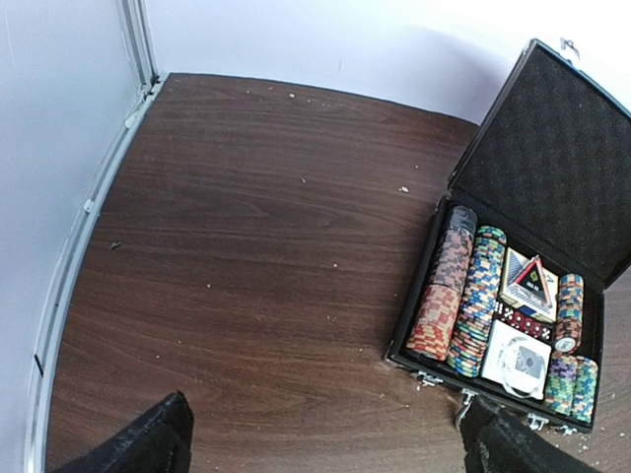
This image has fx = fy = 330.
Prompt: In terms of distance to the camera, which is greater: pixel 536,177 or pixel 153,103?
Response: pixel 153,103

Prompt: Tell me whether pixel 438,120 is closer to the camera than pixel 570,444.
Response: nope

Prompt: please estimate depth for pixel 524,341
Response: 30.8 cm

